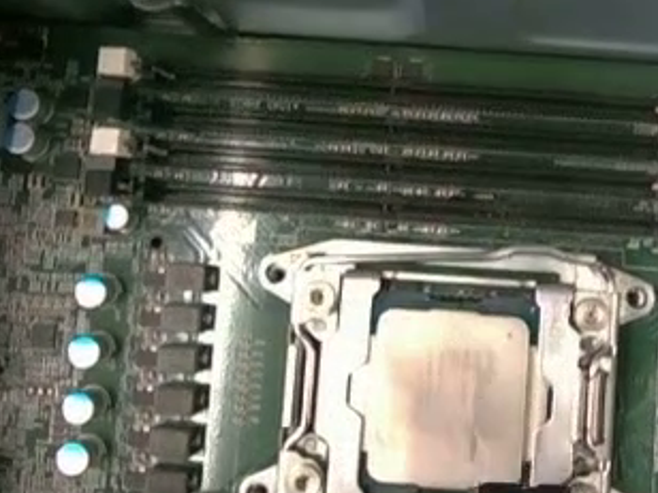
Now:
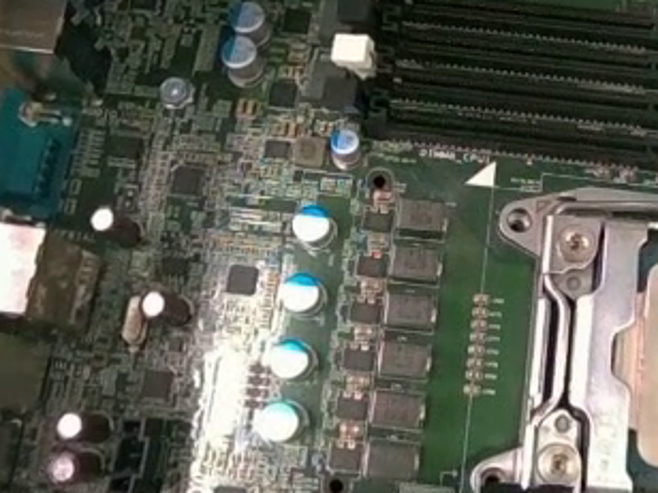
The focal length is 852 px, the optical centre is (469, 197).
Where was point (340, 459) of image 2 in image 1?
[133, 480]
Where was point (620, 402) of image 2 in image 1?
[354, 429]
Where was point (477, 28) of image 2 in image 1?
[237, 96]
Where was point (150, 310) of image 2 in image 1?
out of view
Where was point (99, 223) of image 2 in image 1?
out of view
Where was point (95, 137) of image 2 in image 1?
out of view
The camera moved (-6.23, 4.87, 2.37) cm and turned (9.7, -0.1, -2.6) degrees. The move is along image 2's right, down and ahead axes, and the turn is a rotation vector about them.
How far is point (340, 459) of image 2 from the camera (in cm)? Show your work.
Same point in image 1: (133, 480)
Lens distortion: small
Corrected for the turn = (133, 480) rotated by (-9.7, 0.1, 2.6) degrees = (93, 634)
Parallax in x = 93 − 340 = -247 px
Pixels from centre = 93 − 469 = -376 px
Depth = (focal length × move right − pixels from centre × move ahead) / parallax = (852 × (-6.23) − (-376) × 2.37) / (-247) = (-5307.96 − (-891.12)) / (-247) = -4416.84 / (-247) = 17.9 cm
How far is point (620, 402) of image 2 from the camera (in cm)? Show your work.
Same point in image 1: (354, 429)
Lens distortion: small
Corrected for the turn = (354, 429) rotated by (-9.7, 0.1, 2.6) degrees = (334, 587)
Parallax in x = 334 − 620 = -286 px
Pixels from centre = 334 − 469 = -135 px
Depth = (focal length × move right − pixels from centre × move ahead) / parallax = (852 × (-6.23) − (-135) × 2.37) / (-286) = (-5307.96 − (-319.95)) / (-286) = -4988.01 / (-286) = 17.4 cm
